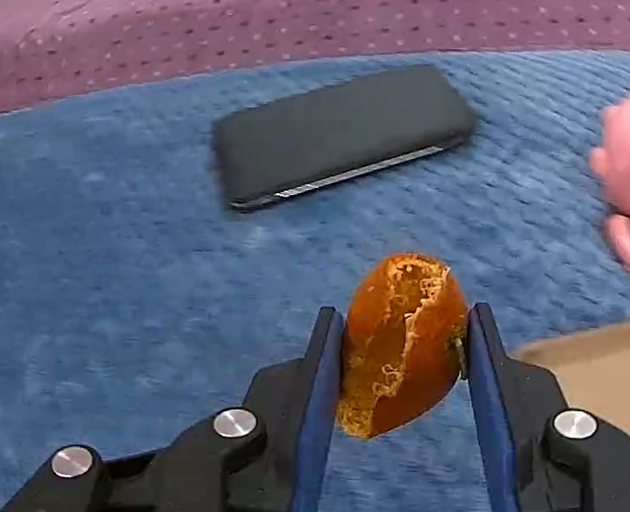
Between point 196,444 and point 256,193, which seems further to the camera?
point 256,193

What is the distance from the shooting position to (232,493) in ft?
0.230

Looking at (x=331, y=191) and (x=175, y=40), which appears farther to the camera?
(x=175, y=40)

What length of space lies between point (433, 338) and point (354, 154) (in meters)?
0.208

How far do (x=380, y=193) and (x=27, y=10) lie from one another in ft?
3.592

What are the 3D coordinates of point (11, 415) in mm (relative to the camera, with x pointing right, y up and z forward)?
(-142, -76, 216)

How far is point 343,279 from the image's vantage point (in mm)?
251

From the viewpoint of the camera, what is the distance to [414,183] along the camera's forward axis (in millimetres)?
292

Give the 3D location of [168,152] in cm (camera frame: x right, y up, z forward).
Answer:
(-9.7, 6.5, 34.2)

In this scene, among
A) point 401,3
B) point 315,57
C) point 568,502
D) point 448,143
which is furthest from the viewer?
point 315,57

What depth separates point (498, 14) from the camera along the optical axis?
2.680 ft

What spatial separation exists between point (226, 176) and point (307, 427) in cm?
24.0

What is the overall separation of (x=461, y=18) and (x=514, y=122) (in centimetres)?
61.9

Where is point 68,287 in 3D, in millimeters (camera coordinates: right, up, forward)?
(-133, -20, 271)

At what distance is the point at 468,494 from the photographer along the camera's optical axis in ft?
0.544

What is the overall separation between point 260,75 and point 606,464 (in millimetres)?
372

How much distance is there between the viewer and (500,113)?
1.046 feet

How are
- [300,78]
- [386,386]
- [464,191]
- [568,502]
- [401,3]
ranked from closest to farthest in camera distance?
[568,502] < [386,386] < [464,191] < [300,78] < [401,3]

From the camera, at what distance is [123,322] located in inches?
9.86

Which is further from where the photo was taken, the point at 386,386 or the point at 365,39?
the point at 365,39

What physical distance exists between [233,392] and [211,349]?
2.5 centimetres

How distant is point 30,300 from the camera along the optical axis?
0.876ft

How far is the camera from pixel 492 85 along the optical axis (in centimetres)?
33.9
